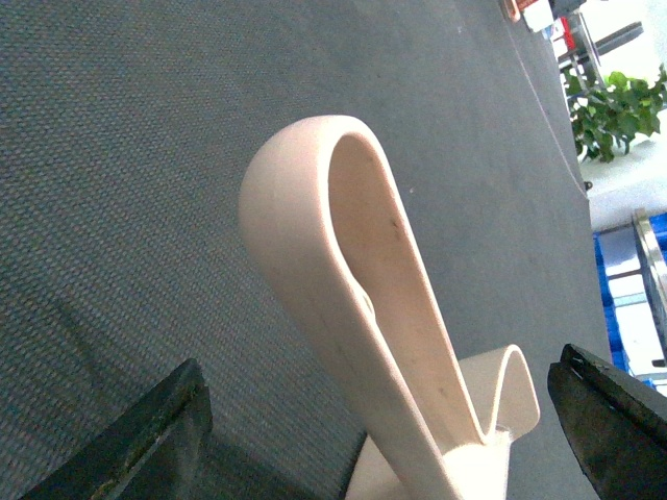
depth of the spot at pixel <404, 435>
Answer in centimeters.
Looks like 9.3 cm.
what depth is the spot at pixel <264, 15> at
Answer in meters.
The camera is 0.242 m from the spot at pixel <264, 15>.
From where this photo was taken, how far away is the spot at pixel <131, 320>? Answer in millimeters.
The spot at pixel <131, 320> sits about 132 mm away.
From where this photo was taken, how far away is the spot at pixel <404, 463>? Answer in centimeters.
Around 10.2 cm.
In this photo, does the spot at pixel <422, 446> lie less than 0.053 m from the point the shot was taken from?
no
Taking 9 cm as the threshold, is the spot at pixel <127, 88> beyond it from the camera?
yes
